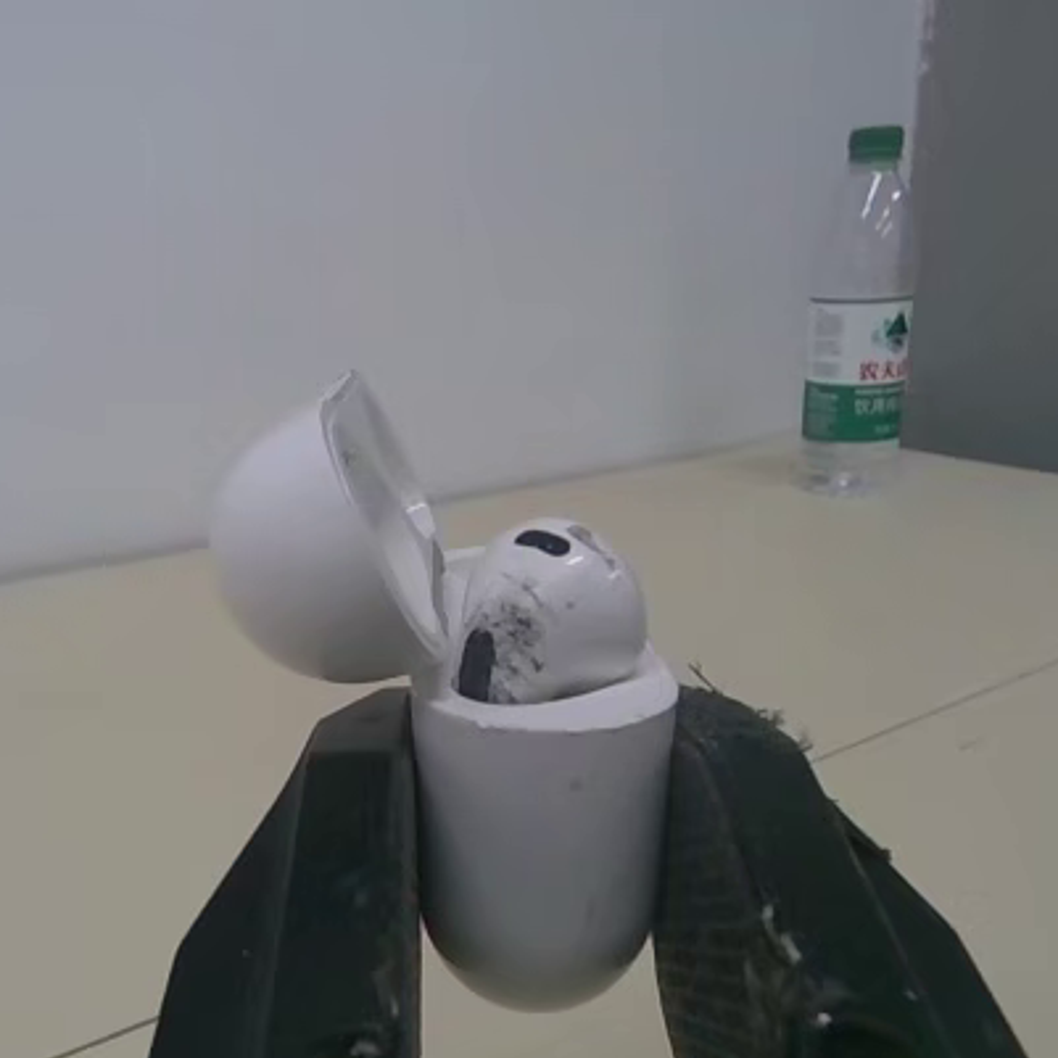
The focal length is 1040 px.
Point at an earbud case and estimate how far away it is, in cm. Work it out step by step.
Location: (539, 792)
Edges: (308, 408), (638, 949)
Size in pixels = √((638 − 308)² + (949 − 408)²) = 634 px
Real size ≈ 4.9 cm
Depth = focal length × real size ÷ size in pixels = 1040 × 4.9 ÷ 634 = 8.0 cm
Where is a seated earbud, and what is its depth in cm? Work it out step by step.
Location: (552, 618)
Edges: (463, 612), (645, 612)
Size in pixels = 645 − 463 = 182 px
Real size ≈ 1.4 cm
Depth = focal length × real size ÷ size in pixels = 1040 × 1.4 ÷ 182 = 8.0 cm
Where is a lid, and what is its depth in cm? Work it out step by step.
Location: (323, 529)
Edges: (270, 432), (387, 677)
Size in pixels = √((387 − 270)² + (677 − 432)²) = 272 px
Real size ≈ 2.0 cm
Depth = focal length × real size ÷ size in pixels = 1040 × 2.0 ÷ 272 = 7.6 cm
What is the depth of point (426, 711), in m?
0.078
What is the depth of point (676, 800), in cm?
7.9
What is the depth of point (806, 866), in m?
0.066
